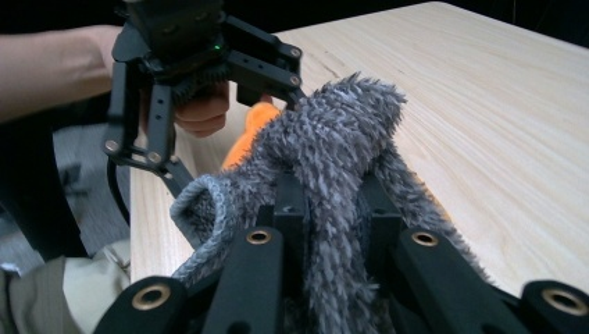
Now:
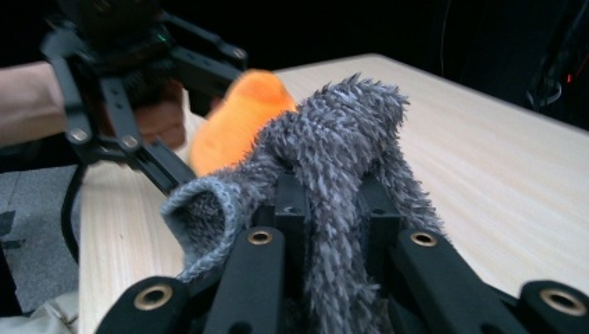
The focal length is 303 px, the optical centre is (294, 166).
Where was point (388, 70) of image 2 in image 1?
[451, 18]
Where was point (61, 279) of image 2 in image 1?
[121, 225]
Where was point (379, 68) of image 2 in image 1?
[441, 17]
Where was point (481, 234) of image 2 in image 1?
[564, 211]
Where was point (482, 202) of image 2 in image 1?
[567, 174]
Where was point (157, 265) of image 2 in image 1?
hidden
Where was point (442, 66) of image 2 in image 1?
[514, 12]
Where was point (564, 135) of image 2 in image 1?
out of view
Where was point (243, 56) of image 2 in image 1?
moved
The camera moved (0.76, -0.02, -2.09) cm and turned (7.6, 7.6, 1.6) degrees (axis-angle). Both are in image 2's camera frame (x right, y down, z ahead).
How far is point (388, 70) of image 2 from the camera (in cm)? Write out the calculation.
Match in image 1: (451, 18)
Lens distortion: small
With the camera's turn undone = (451, 18) rotated by (-7.6, -7.6, -1.6) degrees = (393, 68)
Shift in x = 393 - 388 = 5 px, too small to triangulate
Depth by eye ≈ 62.0 cm
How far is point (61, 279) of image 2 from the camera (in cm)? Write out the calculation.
Match in image 1: (121, 225)
Lens distortion: small
With the camera's turn undone = (121, 225) rotated by (-7.6, -7.6, -1.6) degrees = (57, 282)
Shift in x = 57 - 61 = -4 px, too small to triangulate
Depth by eye ≈ 101.0 cm
